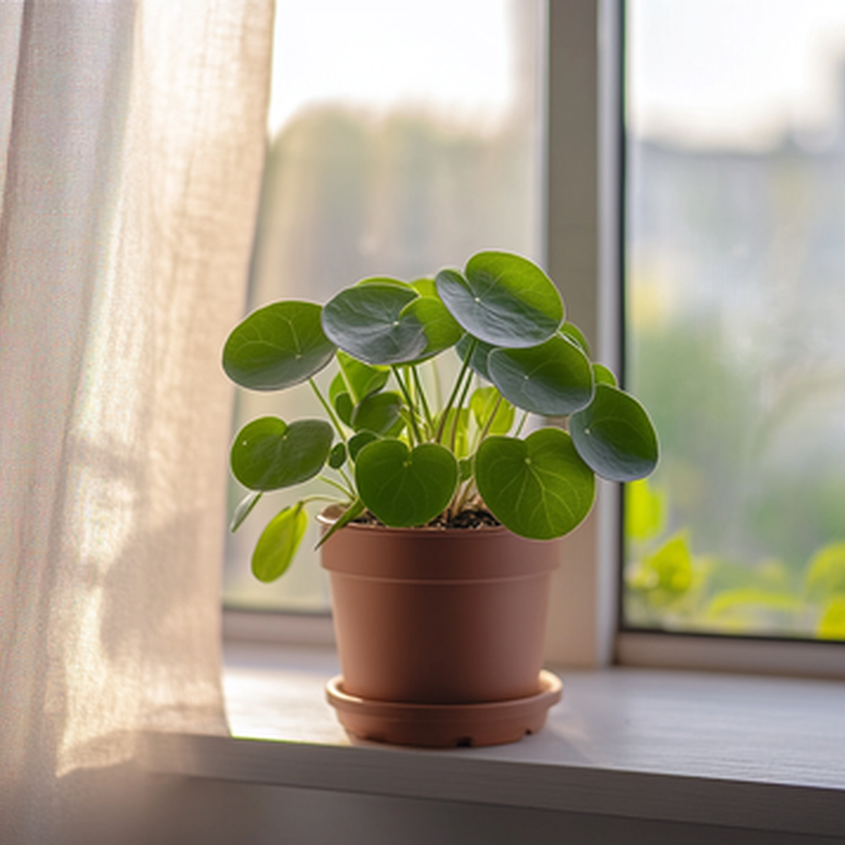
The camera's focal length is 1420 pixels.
* **viewer distance to the round green leaf at [502, 299]:** 0.722 m
* **the pot saucer depth (from camera):** 0.751 m
* **estimated depth of the terracotta pot:** 0.748 m
* **pixel [95, 240] → the terracotta pot at [439, 616] length:** 0.271 m
